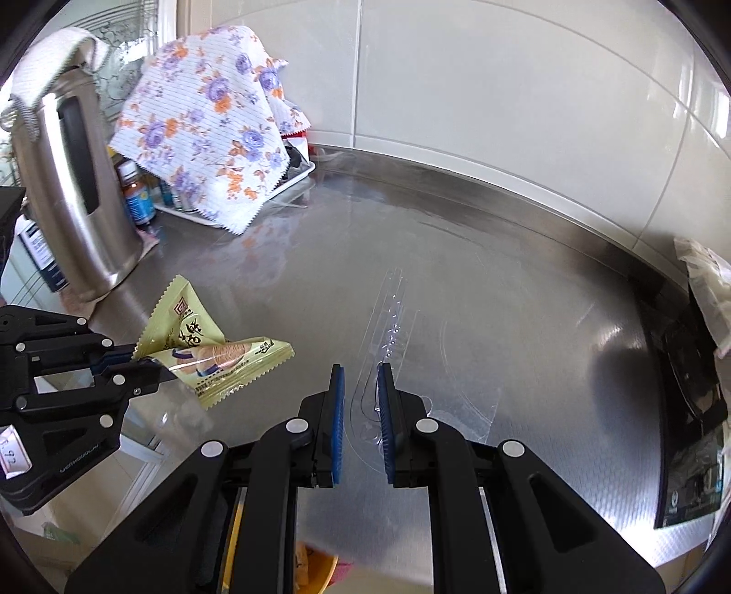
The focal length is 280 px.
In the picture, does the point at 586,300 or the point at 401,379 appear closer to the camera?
the point at 401,379

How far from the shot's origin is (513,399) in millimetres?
221

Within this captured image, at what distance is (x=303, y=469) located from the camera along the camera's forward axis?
0.205 feet

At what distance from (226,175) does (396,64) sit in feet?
1.065

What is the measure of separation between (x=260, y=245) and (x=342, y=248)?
0.110 metres

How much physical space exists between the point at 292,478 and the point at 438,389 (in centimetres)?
18.9

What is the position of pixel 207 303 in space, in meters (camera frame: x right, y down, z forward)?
(-0.174, 0.003, 0.276)

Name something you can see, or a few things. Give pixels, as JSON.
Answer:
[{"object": "bin", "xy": [315, 571]}, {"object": "clear plastic blister tray", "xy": [389, 338]}]

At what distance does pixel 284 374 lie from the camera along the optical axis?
0.230 m

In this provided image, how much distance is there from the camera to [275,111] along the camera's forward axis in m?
0.402

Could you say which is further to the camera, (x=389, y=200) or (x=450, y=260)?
(x=389, y=200)

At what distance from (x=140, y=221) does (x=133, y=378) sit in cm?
42.5

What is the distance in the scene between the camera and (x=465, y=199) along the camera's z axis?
0.452 meters

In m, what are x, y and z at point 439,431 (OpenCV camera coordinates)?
(0.021, 0.037, 0.071)

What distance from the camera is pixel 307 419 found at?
0.078m

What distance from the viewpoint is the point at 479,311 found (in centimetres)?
29.0

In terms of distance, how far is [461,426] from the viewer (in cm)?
20.5

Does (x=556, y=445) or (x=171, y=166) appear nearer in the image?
(x=556, y=445)
